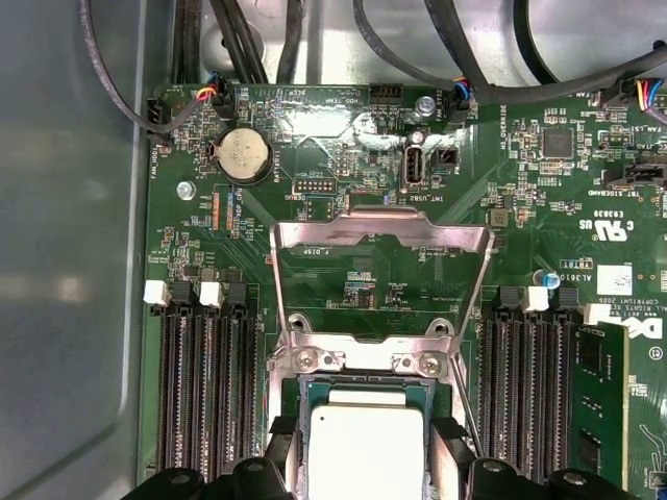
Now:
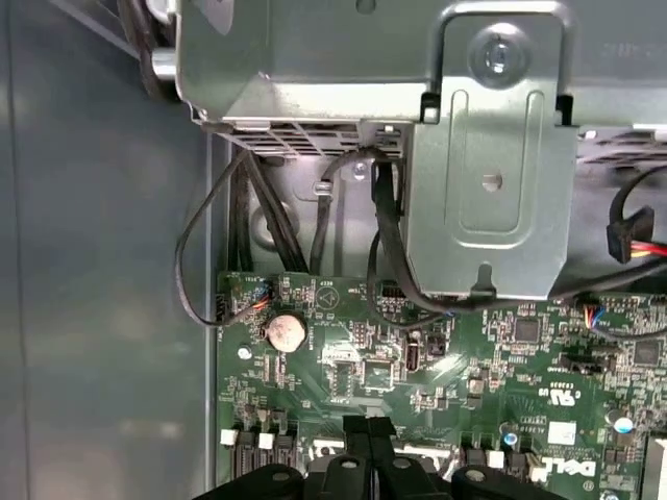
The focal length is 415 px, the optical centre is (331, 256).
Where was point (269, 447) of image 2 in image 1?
[216, 304]
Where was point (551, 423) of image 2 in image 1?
[600, 267]
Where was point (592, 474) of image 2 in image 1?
[659, 336]
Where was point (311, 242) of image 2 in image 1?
[277, 60]
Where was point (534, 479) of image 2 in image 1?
[592, 323]
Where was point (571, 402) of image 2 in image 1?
[623, 236]
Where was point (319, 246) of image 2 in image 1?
[288, 60]
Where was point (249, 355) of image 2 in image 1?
[193, 194]
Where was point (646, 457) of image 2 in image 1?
out of view
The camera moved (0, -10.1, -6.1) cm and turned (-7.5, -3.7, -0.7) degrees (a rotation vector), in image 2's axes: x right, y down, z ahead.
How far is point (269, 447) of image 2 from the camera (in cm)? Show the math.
In image 1: (216, 304)
Lens distortion: small
With the camera's turn undone = (216, 304) rotated by (7.5, 3.7, 0.7) degrees = (245, 248)
Shift in y = 248 − 447 = -199 px
Pixels from centre = 248 − 256 = -8 px
Depth = (focal length × move down − pixels from centre × move ahead) / shift = (415 × (-10.1) − (-8) × (-6.1)) / (-199) = (-4191.5 − 48.8) / (-199) = -4240.3 / (-199) = 21.3 cm
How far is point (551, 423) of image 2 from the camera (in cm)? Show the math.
In image 1: (600, 267)
Lens distortion: small
With the camera's turn undone = (600, 267) rotated by (7.5, 3.7, 0.7) degrees = (641, 215)
Shift in y = 215 − 423 = -208 px
Pixels from centre = 215 − 256 = -41 px
Depth = (focal length × move down − pixels from centre × move ahead) / shift = (415 × (-10.1) − (-41) × (-6.1)) / (-208) = (-4191.5 − 250.1) / (-208) = -4441.6 / (-208) = 21.4 cm
